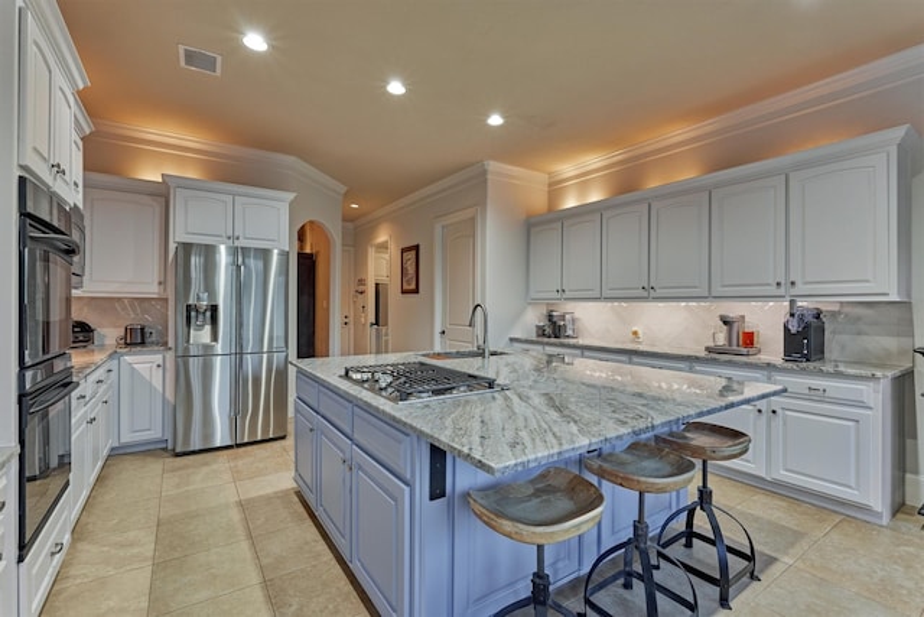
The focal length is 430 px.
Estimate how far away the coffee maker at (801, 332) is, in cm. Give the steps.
Edges: (804, 306), (804, 362)
Physical size ≈ 36.9 cm
Size in pixels = 362 - 306 = 56 px
Depth = focal length × physical size / size in pixels = 430 × 36.9 / 56 = 283.3 cm
